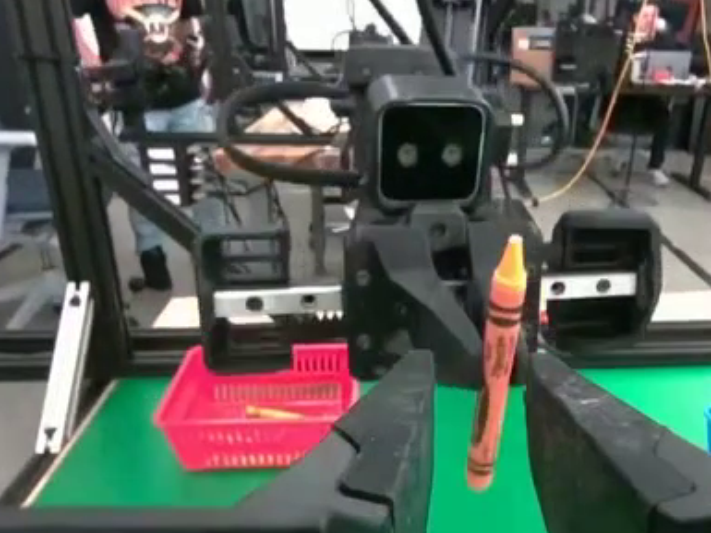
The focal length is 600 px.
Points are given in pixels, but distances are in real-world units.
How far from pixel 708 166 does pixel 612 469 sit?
5.590 meters

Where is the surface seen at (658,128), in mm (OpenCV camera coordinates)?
(2280, -1047, 4285)

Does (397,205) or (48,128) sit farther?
(48,128)

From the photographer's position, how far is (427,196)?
0.826 feet

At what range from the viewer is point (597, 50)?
3742mm

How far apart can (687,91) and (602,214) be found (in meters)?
4.383

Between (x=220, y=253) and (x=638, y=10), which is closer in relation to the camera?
(x=220, y=253)

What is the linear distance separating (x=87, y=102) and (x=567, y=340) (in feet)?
1.496

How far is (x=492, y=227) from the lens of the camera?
22.8 cm

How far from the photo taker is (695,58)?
4.252 metres

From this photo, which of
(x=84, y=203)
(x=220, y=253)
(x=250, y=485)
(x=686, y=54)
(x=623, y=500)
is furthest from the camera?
(x=686, y=54)

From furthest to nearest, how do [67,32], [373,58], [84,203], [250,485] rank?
[84,203]
[67,32]
[250,485]
[373,58]

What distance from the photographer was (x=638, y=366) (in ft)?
1.983

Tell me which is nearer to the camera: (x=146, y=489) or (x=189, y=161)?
(x=146, y=489)

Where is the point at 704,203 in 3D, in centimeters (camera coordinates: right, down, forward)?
(245.7, -44.7, 395.2)

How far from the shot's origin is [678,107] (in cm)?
457.9

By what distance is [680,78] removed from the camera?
3975 mm

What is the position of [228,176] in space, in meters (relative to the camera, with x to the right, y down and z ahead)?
(-0.354, -0.256, 1.778)

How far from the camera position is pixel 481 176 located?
0.249 metres

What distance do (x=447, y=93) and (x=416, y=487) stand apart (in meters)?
0.194

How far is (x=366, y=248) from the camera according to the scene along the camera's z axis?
0.705ft

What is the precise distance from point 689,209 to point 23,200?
380.8 centimetres

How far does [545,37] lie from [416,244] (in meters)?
4.022
